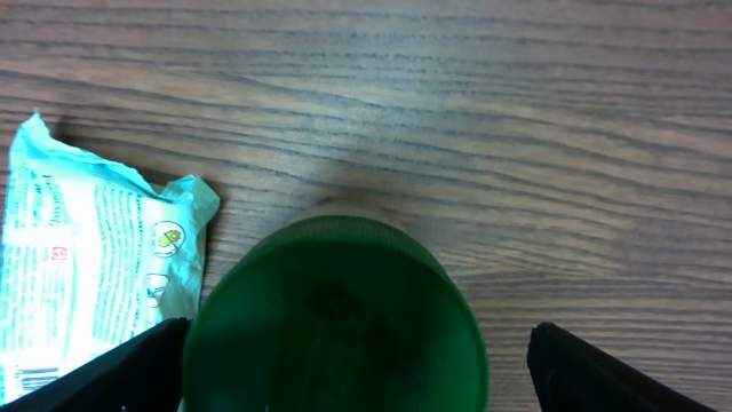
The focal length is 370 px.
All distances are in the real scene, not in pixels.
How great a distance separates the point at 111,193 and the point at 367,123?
0.319ft

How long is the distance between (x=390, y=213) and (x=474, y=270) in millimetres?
44

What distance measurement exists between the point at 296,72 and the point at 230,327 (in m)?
0.109

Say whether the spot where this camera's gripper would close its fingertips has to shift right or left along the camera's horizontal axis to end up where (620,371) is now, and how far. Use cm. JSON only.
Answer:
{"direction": "right", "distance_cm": 4.7}

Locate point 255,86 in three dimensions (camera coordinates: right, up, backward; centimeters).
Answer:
(-4.4, 4.9, -15.3)

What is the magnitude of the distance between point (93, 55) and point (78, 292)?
0.310 feet

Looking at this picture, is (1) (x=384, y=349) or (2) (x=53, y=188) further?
(2) (x=53, y=188)

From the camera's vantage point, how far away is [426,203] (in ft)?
0.521

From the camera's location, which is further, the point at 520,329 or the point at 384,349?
the point at 520,329

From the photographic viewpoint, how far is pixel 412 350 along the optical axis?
8.2 cm

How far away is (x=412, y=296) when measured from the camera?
8.0 centimetres

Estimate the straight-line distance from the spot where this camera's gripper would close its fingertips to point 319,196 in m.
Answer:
0.076

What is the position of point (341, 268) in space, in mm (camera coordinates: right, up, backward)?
(-5, -14, -80)

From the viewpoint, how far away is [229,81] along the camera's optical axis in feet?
0.500

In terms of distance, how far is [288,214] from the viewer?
0.158 meters

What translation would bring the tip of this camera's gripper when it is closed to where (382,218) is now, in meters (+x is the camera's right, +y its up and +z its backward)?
(0.009, 0.029, -0.062)

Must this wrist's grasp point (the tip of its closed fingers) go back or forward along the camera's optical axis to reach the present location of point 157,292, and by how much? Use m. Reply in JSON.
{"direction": "forward", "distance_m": 0.035}

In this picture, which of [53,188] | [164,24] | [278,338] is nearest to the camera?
[278,338]

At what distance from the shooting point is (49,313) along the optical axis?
0.446 feet

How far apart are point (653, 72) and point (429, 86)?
0.096m

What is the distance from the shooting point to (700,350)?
0.167m

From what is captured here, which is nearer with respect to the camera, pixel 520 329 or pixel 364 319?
pixel 364 319

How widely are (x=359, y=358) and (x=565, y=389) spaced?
0.147ft

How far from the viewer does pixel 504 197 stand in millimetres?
159

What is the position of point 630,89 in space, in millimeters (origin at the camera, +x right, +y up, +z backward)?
(114, 49, -157)

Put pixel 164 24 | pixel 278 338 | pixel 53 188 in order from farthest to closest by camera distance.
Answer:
pixel 164 24 → pixel 53 188 → pixel 278 338

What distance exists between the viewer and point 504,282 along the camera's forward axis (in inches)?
6.40
